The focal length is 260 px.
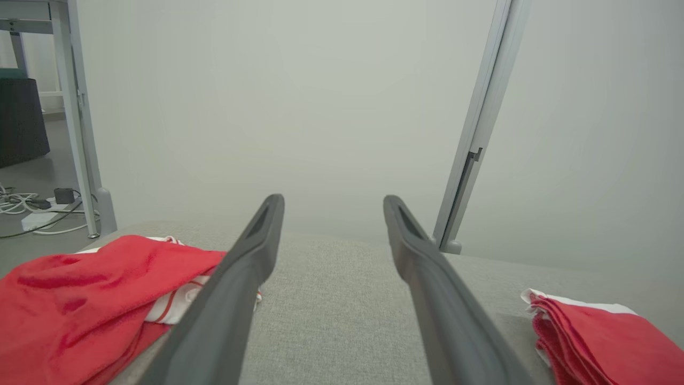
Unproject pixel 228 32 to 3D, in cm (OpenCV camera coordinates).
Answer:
(-25.8, -34.8, 58.0)

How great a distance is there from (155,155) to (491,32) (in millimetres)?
875

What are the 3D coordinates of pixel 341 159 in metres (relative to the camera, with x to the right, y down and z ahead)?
(-0.002, -0.067, 0.663)

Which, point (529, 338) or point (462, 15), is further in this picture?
point (462, 15)

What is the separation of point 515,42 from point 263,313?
0.69 m

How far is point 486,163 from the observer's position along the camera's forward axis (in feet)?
2.11

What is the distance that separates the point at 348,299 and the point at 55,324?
259mm

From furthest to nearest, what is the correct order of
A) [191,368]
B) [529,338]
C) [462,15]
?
[462,15]
[529,338]
[191,368]

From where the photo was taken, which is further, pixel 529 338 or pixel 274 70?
pixel 274 70

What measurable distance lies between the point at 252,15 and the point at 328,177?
0.41 m

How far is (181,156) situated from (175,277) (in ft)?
1.84

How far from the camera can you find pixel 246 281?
7.1cm

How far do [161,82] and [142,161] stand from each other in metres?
0.23

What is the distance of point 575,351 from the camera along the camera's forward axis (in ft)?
0.65

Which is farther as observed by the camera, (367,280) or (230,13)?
(230,13)

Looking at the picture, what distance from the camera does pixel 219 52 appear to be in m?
0.59

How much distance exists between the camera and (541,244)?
70.7 centimetres

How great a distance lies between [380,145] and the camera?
645mm

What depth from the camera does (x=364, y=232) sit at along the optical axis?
727 millimetres

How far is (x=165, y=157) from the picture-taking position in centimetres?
69.2

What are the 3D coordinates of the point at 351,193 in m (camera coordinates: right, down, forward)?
(0.023, 0.020, 0.692)

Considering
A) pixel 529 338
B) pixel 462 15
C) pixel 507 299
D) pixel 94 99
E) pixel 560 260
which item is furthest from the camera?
pixel 560 260

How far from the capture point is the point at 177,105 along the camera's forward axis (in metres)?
0.64
